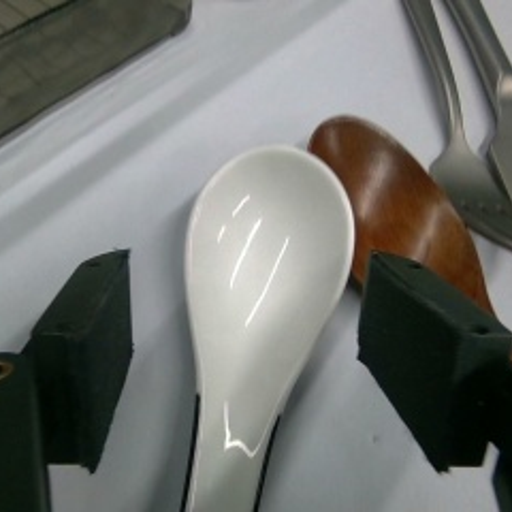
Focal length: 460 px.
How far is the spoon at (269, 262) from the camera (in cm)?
11.3
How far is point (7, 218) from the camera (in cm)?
13.8
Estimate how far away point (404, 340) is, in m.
0.080
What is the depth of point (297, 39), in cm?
19.0
